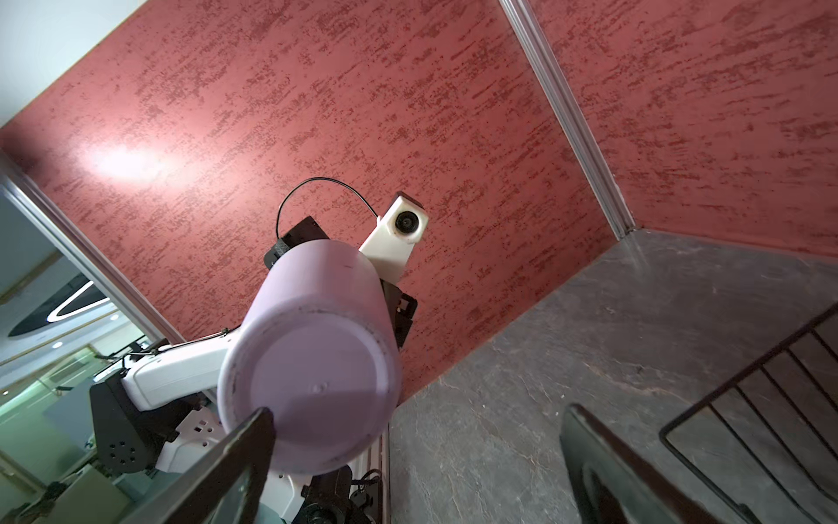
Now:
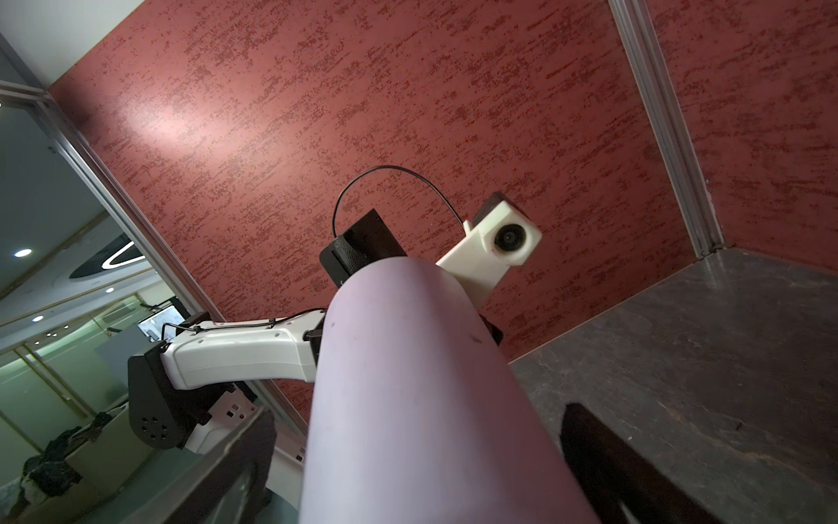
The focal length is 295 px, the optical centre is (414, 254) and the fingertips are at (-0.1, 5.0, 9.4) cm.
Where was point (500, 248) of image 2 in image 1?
[401, 231]
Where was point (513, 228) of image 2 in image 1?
[408, 215]
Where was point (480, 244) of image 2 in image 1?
[386, 230]
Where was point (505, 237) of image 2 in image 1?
[403, 222]
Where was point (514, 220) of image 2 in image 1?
[407, 208]
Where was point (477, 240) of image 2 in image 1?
[383, 227]
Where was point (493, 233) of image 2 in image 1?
[393, 220]
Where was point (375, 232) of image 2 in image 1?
[312, 236]
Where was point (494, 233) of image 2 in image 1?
[393, 219]
